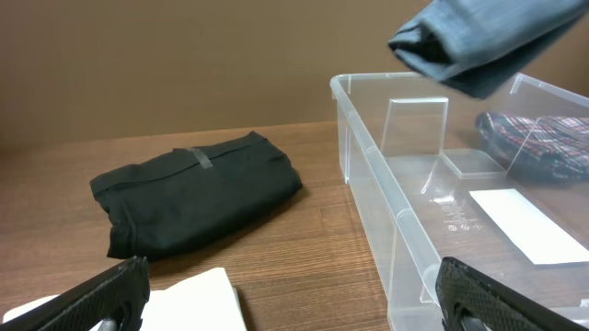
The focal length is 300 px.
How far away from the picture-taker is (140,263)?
0.091 meters

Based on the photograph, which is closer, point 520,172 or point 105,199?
point 105,199

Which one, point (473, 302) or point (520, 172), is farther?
point (520, 172)

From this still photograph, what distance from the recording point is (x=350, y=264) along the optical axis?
1.019 ft

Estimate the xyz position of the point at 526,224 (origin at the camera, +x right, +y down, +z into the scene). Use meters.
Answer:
(0.273, 0.069, 0.349)

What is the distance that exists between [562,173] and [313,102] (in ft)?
1.333

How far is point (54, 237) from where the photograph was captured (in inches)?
14.15

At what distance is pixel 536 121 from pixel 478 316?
397 millimetres

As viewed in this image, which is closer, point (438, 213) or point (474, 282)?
point (474, 282)

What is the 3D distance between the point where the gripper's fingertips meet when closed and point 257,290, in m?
0.214

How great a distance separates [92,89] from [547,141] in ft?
2.321

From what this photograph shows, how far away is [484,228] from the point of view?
1.136ft

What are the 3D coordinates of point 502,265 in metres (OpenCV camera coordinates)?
(0.211, 0.101, 0.302)

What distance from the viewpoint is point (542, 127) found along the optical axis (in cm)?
35.7

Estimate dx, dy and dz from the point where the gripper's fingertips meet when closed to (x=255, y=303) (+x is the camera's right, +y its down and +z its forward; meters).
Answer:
(-0.036, 0.094, 0.180)

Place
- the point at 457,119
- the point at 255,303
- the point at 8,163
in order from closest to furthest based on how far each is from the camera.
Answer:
the point at 255,303 → the point at 457,119 → the point at 8,163

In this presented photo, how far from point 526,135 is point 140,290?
456 mm

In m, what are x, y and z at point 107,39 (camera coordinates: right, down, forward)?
(-0.320, -0.216, 0.502)

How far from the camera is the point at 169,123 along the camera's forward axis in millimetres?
596

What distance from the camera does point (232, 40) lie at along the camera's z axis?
527 millimetres

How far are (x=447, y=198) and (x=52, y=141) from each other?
2.347 ft

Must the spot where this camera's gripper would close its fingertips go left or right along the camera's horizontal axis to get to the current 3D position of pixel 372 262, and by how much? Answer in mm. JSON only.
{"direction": "right", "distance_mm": 81}

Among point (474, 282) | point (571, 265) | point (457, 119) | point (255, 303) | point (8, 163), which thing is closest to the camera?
point (474, 282)

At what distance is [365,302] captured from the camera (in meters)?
0.273

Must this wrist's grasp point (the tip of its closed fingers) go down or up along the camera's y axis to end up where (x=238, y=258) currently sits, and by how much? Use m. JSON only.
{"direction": "down", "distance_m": 0.066}

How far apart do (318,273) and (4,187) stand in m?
0.507

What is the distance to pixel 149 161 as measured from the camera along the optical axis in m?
0.403
